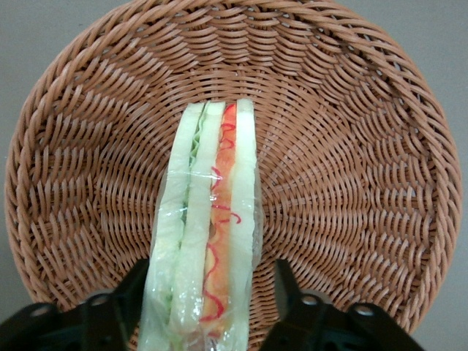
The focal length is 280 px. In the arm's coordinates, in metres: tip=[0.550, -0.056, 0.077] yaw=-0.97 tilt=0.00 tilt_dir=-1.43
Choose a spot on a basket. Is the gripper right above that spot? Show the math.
Basket: at (358, 161)
Going straight down, the gripper lands at: (214, 270)
Offset right in the picture ≈ 0.107 m
Offset up in the picture ≈ 0.055 m
Picture right, in the arm's axes = (cos(yaw), sin(yaw)) = (cos(-0.97), sin(-0.97)) = (0.565, -0.825)
Picture up, in the arm's axes = (-sin(yaw), cos(yaw)) = (0.825, 0.565)
Move = offset right × picture right + offset up × picture up = 0.107 × (0.565, -0.825) + 0.055 × (0.825, 0.565) = (0.106, -0.057) m
Target = tip + move = (0.550, -0.056) + (0.106, -0.057) = (0.656, -0.113) m
Length of the move = √(0.106² + (-0.057)²) = 0.120 m
Lined up (within 0.02 m)? 0.120 ≥ 0.02, so no
